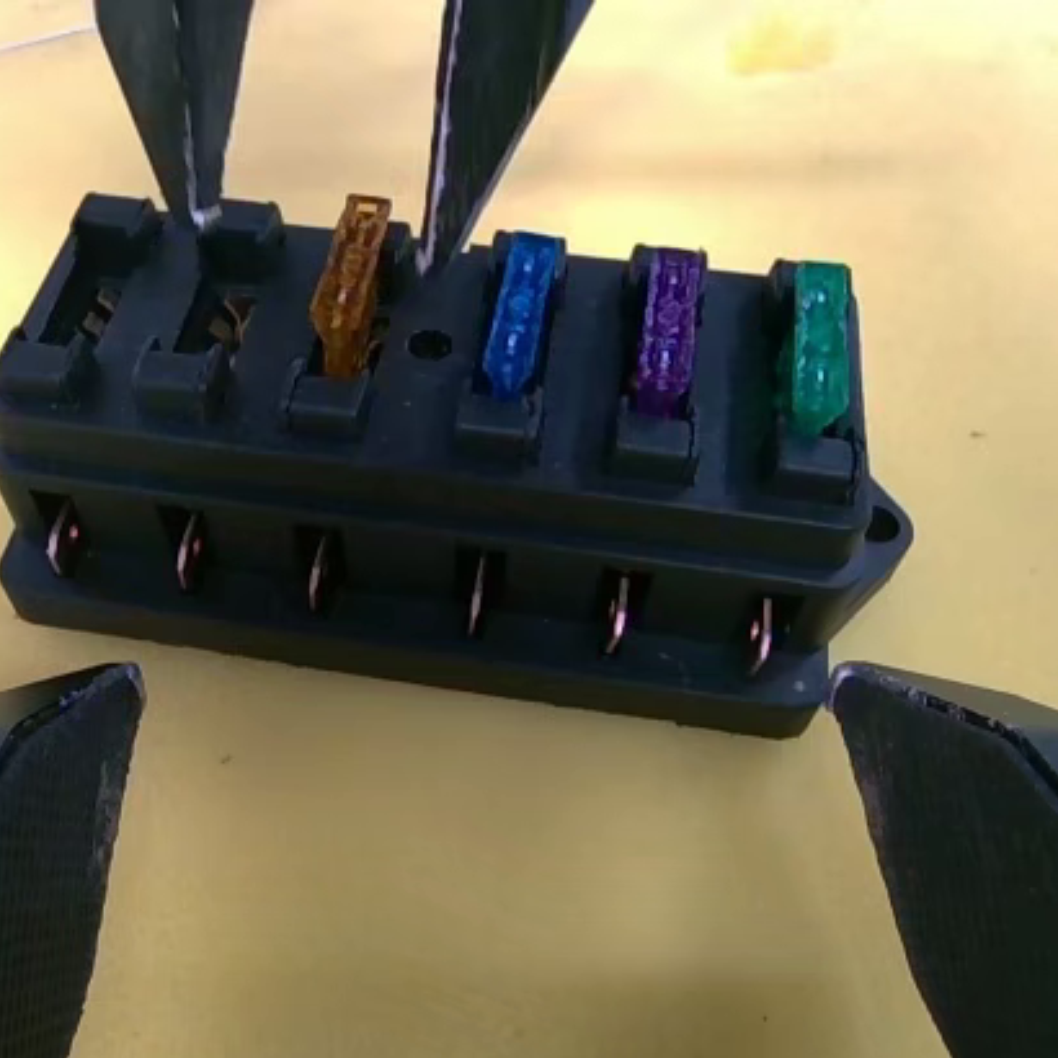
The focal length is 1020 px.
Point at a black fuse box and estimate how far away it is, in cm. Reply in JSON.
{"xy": [553, 543], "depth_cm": 10.5}
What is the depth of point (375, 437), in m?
0.103
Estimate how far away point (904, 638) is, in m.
0.121
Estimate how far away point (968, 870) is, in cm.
7.7
